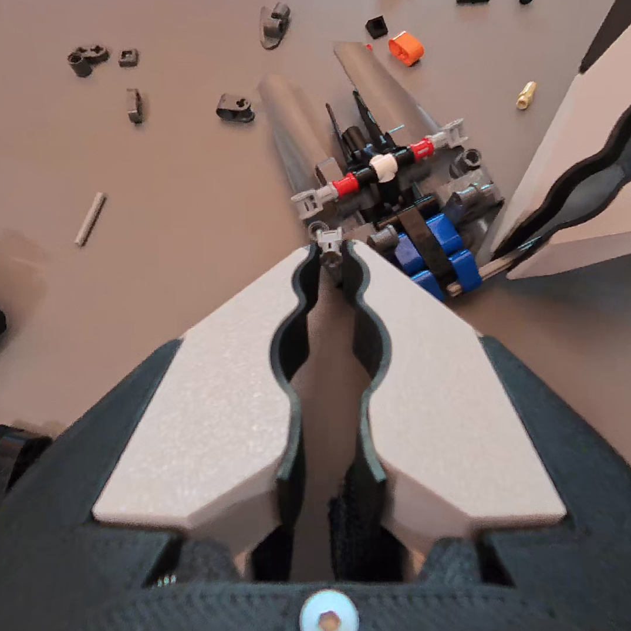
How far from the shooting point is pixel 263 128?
0.669 ft

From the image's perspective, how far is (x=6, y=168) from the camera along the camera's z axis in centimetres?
20.4

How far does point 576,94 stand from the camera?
0.14 metres

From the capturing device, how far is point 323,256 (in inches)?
5.78

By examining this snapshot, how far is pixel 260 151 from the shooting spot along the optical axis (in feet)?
0.66

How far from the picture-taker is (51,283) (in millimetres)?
187

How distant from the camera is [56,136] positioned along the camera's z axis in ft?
0.68

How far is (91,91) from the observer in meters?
0.21

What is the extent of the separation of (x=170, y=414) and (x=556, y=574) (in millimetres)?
59

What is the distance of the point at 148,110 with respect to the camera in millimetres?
210

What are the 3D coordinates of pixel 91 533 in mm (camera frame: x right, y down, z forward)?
(-29, 28, 64)

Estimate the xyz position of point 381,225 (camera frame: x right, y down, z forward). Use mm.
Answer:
(23, -31, 159)

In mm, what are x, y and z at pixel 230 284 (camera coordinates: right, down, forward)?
(-32, -13, 183)
